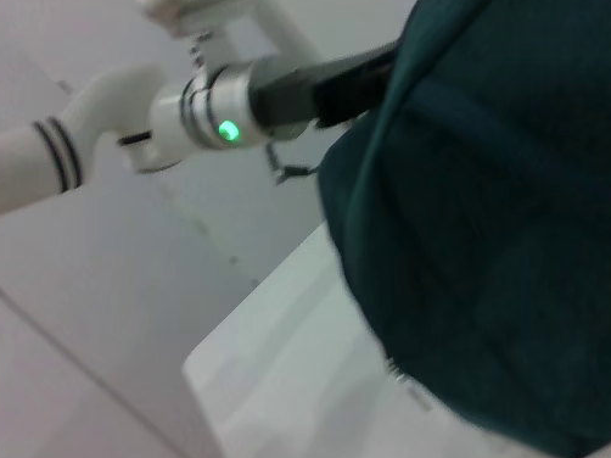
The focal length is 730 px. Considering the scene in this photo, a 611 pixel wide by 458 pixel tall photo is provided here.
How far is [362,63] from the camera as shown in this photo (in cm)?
40.9

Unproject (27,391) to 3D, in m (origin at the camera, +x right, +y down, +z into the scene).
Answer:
(-0.579, 0.340, 1.582)

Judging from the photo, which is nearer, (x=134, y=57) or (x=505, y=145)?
(x=505, y=145)

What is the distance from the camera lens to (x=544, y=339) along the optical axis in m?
0.322

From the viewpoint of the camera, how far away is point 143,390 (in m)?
1.637

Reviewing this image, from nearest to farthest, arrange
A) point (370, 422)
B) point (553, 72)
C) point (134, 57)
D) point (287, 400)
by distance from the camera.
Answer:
1. point (553, 72)
2. point (370, 422)
3. point (287, 400)
4. point (134, 57)

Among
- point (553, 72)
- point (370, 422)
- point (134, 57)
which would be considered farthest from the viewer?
point (134, 57)

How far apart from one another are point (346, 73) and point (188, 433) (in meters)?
1.412

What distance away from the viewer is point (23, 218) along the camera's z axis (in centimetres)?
149.4

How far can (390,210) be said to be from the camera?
32.1 centimetres

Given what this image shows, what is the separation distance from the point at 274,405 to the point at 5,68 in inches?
41.60

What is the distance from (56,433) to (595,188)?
1.540 m

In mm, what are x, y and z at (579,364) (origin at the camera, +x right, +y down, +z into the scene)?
(121, 60, 321)

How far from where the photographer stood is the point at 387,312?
0.332m

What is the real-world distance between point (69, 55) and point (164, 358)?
2.139ft

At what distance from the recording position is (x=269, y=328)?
2.569 feet

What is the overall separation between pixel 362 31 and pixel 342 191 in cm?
95.5

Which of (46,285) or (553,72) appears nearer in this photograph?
(553,72)

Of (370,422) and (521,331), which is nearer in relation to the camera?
(521,331)

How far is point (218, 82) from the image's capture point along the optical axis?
507mm

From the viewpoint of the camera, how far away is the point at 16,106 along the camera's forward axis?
144.7 centimetres

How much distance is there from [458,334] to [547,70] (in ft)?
0.398

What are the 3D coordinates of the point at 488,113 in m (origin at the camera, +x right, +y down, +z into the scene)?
(0.076, -0.048, 0.303)
